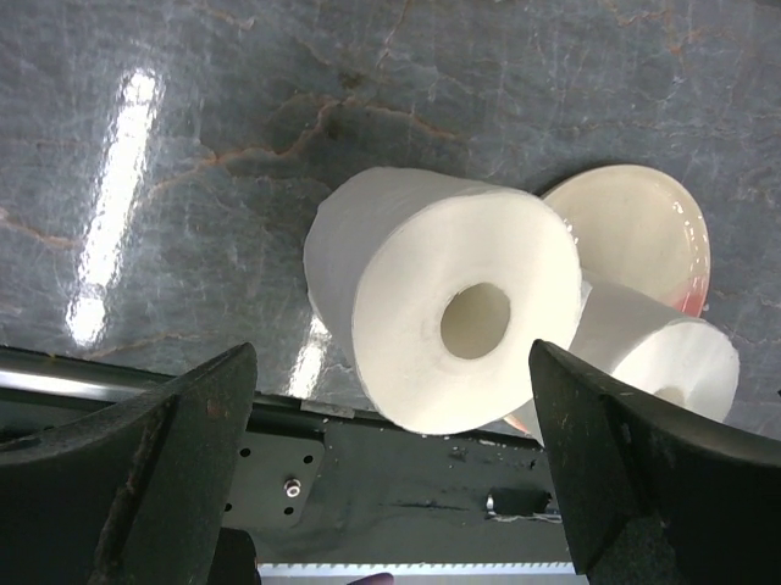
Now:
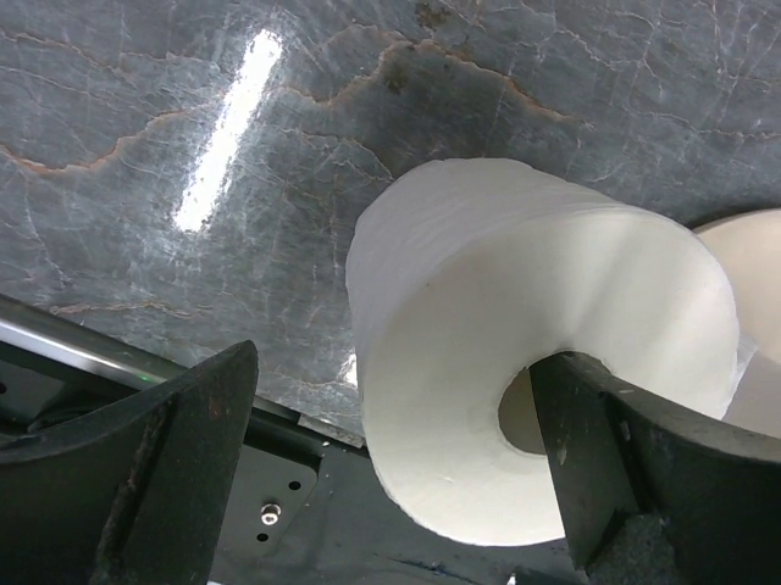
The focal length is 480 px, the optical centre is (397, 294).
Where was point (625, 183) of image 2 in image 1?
[507, 174]
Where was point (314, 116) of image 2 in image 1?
[277, 165]
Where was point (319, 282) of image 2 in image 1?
[300, 290]
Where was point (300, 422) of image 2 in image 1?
[302, 407]
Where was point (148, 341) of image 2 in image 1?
[169, 366]
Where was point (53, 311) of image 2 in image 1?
[85, 357]
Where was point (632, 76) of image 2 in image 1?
[496, 100]
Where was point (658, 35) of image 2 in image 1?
[507, 71]
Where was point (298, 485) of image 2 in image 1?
[311, 458]
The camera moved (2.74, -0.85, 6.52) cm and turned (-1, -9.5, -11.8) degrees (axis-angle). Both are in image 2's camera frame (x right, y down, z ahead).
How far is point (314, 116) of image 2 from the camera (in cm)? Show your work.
In image 1: (277, 165)
Lens distortion: small
Corrected for the turn = (277, 165) rotated by (1, 9.5, 11.8) degrees = (387, 146)
Parallax in x = 387 - 314 = 73 px
Pixels from centre = 387 - 397 = -10 px
Depth = (focal length · move right - pixels from centre · move ahead) / parallax = (480 · 2.74 - (-10) · 6.52) / 73 = (1315.2 - (-65.2)) / 73 = 1380.4 / 73 = 18.9 cm
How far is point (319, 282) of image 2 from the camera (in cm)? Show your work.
In image 1: (300, 290)
Lens distortion: small
Corrected for the turn = (300, 290) rotated by (1, 9.5, 11.8) degrees = (384, 271)
Parallax in x = 384 - 319 = 65 px
Pixels from centre = 384 - 397 = -13 px
Depth = (focal length · move right - pixels from centre · move ahead) / parallax = (480 · 2.74 - (-13) · 6.52) / 65 = (1315.2 - (-84.76)) / 65 = 1399.96 / 65 = 21.5 cm
